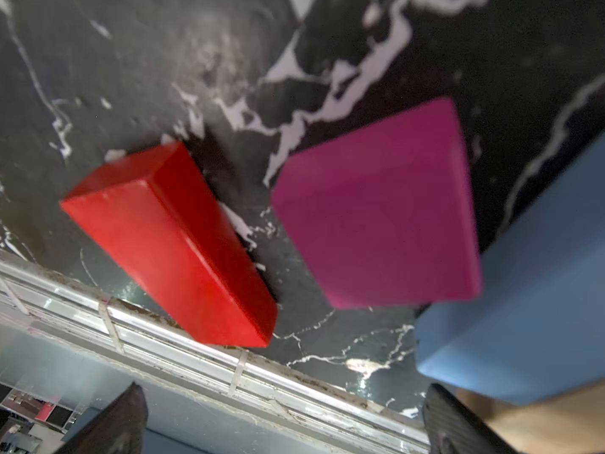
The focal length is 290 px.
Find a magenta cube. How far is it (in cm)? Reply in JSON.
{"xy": [373, 202], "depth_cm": 4.4}
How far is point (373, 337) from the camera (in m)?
0.099
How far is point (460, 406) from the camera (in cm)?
8.2
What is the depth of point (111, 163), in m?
0.070
